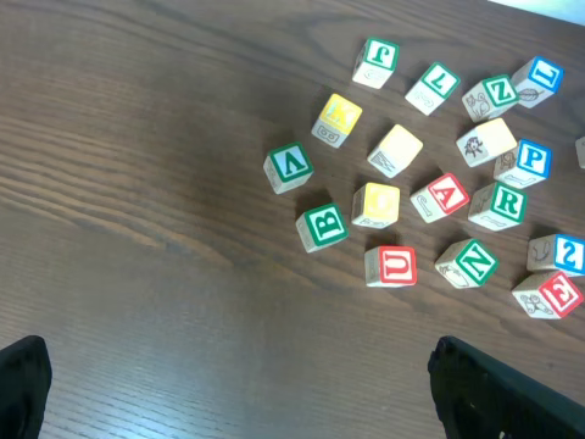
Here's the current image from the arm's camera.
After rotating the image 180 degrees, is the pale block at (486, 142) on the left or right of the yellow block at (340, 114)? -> left
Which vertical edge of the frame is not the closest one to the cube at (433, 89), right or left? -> left
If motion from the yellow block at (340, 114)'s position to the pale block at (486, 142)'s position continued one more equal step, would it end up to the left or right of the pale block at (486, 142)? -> right
